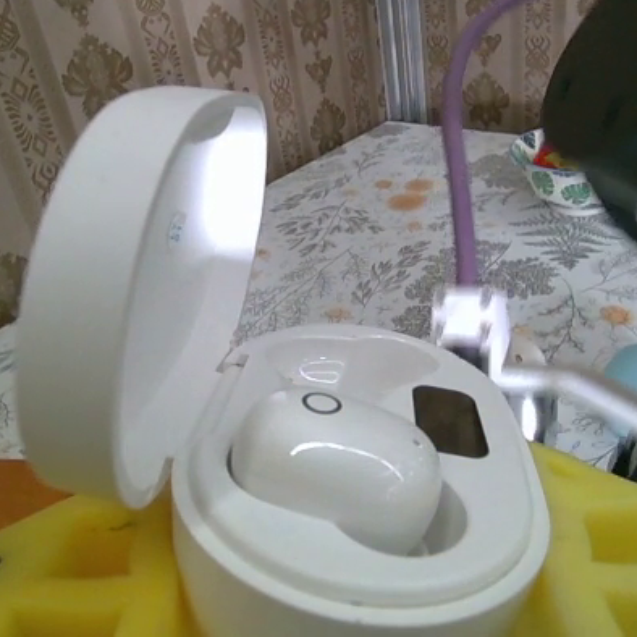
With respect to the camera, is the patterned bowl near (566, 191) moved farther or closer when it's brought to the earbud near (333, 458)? closer
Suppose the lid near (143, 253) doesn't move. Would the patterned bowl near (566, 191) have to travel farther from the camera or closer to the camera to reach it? closer
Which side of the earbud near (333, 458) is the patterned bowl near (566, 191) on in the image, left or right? right
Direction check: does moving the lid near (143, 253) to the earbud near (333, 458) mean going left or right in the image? right
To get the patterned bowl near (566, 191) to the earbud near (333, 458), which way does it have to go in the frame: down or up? down
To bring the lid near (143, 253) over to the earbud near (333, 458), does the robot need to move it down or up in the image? down
